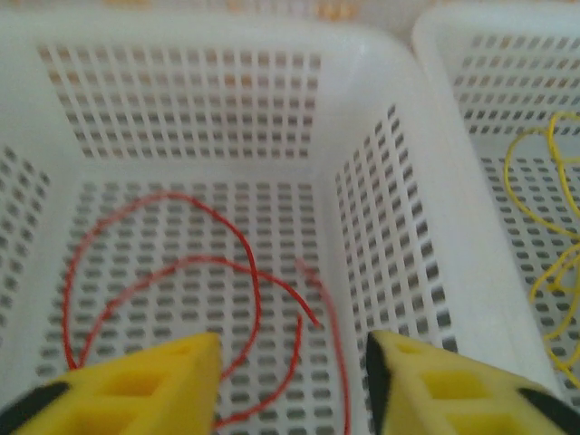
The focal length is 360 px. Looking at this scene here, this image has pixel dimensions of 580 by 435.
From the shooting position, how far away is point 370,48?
205 millimetres

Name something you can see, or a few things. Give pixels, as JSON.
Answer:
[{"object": "thin red cable", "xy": [256, 290]}]

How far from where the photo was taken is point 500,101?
274 millimetres

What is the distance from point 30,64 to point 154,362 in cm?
21.0

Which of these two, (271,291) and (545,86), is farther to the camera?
(545,86)

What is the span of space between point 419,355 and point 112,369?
0.06 meters

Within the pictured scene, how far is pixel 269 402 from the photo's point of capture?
20.1 cm

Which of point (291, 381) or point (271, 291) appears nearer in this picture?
point (291, 381)

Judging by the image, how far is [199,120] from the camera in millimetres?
241

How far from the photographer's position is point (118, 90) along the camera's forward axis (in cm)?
22.0

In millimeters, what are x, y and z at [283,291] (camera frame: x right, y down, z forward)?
(-2, 48, 233)

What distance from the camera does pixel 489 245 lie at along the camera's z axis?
14.8 cm

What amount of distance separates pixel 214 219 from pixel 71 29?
0.14m

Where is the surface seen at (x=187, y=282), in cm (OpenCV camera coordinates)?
(-6.4, 4.1, 23.0)

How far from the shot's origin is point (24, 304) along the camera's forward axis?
0.21 metres

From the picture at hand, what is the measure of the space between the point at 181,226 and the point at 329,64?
0.470ft

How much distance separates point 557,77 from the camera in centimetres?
26.0

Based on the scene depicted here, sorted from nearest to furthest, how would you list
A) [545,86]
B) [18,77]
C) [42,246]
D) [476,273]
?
[476,273] < [18,77] < [42,246] < [545,86]
